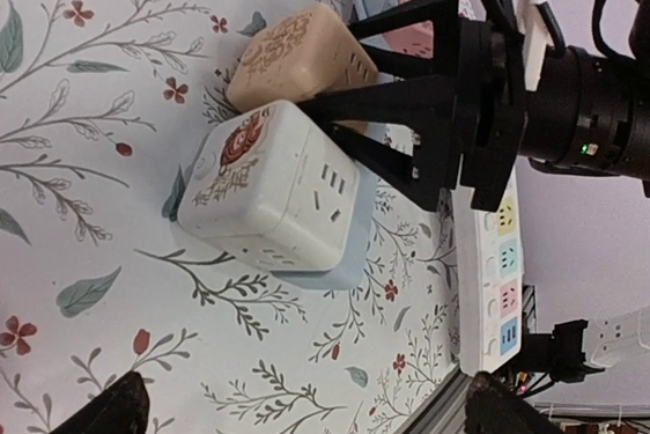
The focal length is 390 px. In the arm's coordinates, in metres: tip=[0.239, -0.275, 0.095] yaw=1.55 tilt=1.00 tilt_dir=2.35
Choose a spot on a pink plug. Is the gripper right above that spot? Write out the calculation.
Pink plug: pixel (414, 39)
Where the gripper would land: (148, 347)
Error right in the image: about 0.173 m
Error up in the image: about 0.217 m
Image right, in the arm's axes = (cos(yaw), sin(yaw)) = (cos(1.55), sin(1.55)) = (0.021, 1.000)
Image up, in the arm's axes = (-sin(yaw), cos(yaw)) = (-1.000, 0.021)
Move = error right * image right + error up * image up = 0.173 * (0.021, 1.000) + 0.217 * (-1.000, 0.021) = (-0.213, 0.178) m
New position = tip + move = (0.239, -0.275) + (-0.213, 0.178) = (0.026, -0.097) m
Length of the move = sqrt((-0.213)^2 + 0.178^2) = 0.278 m
Lined up (within 0.02 m)? 0.278 >= 0.02, so no
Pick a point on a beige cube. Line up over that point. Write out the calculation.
Beige cube: pixel (305, 57)
Where the gripper would land: (148, 347)
Error right in the image: about 0.036 m
Error up in the image: about 0.129 m
Image right, in the arm's axes = (cos(yaw), sin(yaw)) = (cos(1.55), sin(1.55)) = (0.021, 1.000)
Image up, in the arm's axes = (-sin(yaw), cos(yaw)) = (-1.000, 0.021)
Move = error right * image right + error up * image up = 0.036 * (0.021, 1.000) + 0.129 * (-1.000, 0.021) = (-0.128, 0.039) m
New position = tip + move = (0.239, -0.275) + (-0.128, 0.039) = (0.111, -0.236) m
Length of the move = sqrt((-0.128)^2 + 0.039^2) = 0.134 m
Lined up to begin with (within 0.02 m)? 0.134 >= 0.02, so no
